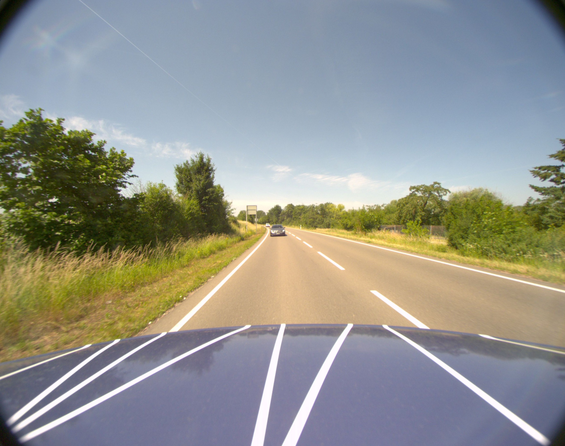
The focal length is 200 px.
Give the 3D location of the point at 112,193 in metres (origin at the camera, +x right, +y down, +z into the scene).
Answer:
(-6.60, -1.24, 7.64)

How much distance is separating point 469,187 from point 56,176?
7098 centimetres

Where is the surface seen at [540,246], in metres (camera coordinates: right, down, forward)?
(9.03, 0.75, 6.98)

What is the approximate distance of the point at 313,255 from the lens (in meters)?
9.89

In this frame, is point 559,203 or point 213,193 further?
point 559,203

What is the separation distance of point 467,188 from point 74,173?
225 ft

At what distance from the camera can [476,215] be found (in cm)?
1015

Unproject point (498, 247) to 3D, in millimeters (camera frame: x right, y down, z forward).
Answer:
(8401, 873, 7756)

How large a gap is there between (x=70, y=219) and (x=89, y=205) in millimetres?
789

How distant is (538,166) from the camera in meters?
27.3

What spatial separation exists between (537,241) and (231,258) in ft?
39.9

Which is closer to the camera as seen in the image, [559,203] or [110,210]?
[110,210]

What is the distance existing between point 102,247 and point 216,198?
14765 mm

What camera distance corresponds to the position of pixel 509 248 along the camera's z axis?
7.85 meters

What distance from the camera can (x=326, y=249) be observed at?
11.6 meters

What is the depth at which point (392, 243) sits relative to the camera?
14.7m

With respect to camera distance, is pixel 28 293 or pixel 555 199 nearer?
pixel 28 293

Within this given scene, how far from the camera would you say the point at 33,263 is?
518 centimetres

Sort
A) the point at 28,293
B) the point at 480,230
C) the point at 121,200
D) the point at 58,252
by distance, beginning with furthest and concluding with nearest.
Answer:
the point at 480,230
the point at 121,200
the point at 58,252
the point at 28,293

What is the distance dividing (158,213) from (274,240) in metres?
10.5

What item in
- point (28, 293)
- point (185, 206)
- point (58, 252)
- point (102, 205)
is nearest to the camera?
point (28, 293)

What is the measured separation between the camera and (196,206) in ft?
53.4

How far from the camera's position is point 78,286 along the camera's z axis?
4496mm
